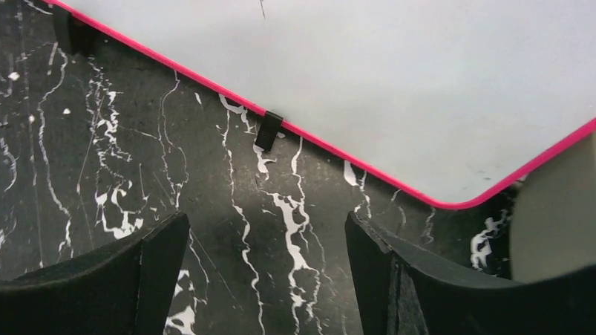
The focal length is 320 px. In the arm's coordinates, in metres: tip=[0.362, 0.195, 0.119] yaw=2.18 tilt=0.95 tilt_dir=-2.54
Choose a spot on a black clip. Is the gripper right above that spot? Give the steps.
Black clip: at (271, 122)
Going straight down, the gripper lands at: (268, 214)
Offset right in the image ≈ 0.003 m
Offset up in the image ≈ 0.064 m
Image right, in the arm's axes = (cos(yaw), sin(yaw)) = (cos(2.18), sin(2.18)) = (-0.572, 0.820)
Image up, in the arm's axes = (-sin(yaw), cos(yaw)) = (-0.820, -0.572)
Move = offset right · image right + offset up · image up = 0.003 · (-0.572, 0.820) + 0.064 · (-0.820, -0.572) = (-0.054, -0.034) m
Target = tip + move = (0.362, 0.195) + (-0.054, -0.034) = (0.308, 0.161) m
Length of the move = √((-0.054)² + (-0.034)²) = 0.064 m
Lined up (within 0.02 m)? 0.064 ≥ 0.02, so no
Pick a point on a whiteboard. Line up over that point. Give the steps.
Whiteboard: at (441, 87)
Going straight down, the gripper lands at: (268, 214)
Offset right in the image ≈ 0.096 m
Offset up in the image ≈ 0.070 m
Image right, in the arm's axes = (cos(yaw), sin(yaw)) = (cos(2.18), sin(2.18)) = (-0.572, 0.820)
Image up, in the arm's axes = (-sin(yaw), cos(yaw)) = (-0.820, -0.572)
Move = offset right · image right + offset up · image up = 0.096 · (-0.572, 0.820) + 0.070 · (-0.820, -0.572) = (-0.112, 0.039) m
Target = tip + move = (0.362, 0.195) + (-0.112, 0.039) = (0.250, 0.234) m
Length of the move = √((-0.112)² + 0.039²) = 0.119 m
Already lined up (within 0.02 m)? 0.119 ≥ 0.02, so no
